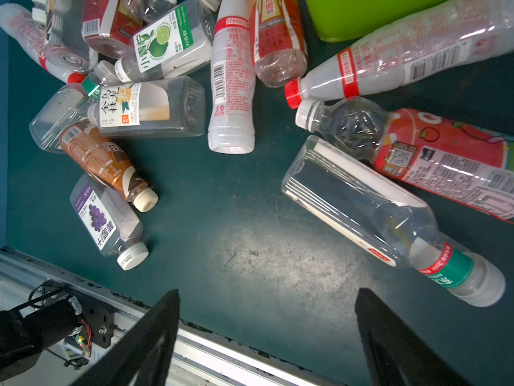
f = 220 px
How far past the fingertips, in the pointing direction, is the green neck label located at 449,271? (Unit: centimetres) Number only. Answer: 6.9
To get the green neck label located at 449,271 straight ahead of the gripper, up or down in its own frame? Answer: down
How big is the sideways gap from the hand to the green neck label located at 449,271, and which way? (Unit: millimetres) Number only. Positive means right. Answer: +161
